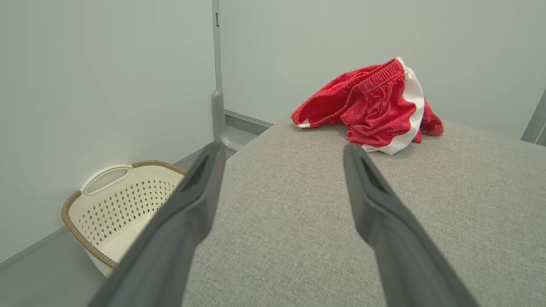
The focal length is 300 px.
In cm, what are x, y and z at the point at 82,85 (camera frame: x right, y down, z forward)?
(-36.2, -12.9, 55.3)

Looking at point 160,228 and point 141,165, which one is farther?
point 141,165

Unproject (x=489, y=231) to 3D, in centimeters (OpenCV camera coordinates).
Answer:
(21.3, 7.7, 29.1)

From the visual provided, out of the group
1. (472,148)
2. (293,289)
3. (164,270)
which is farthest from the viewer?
(472,148)

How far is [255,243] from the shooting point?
0.285 m

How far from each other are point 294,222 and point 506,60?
2.350 ft

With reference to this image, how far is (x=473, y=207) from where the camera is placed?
318 mm

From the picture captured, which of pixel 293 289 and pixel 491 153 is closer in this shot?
pixel 293 289

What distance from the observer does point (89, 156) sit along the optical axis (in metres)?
0.620

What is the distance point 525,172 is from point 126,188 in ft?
2.506

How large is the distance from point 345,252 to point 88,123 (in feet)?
1.835

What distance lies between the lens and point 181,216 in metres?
0.076

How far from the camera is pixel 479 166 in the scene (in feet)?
1.258

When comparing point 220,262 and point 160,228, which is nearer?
point 160,228

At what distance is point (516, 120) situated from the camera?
28.53 inches

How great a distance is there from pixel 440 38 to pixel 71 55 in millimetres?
819

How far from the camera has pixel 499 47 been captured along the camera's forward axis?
677 mm

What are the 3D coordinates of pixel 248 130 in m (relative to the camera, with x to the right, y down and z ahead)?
(-0.098, -0.094, 1.171)

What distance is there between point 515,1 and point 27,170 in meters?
1.053

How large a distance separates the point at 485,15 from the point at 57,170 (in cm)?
98.5

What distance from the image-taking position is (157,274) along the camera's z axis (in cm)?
6.4

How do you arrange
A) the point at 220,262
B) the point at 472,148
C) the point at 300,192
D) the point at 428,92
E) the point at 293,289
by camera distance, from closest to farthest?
the point at 293,289
the point at 220,262
the point at 300,192
the point at 472,148
the point at 428,92

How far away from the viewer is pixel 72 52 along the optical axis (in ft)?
1.689
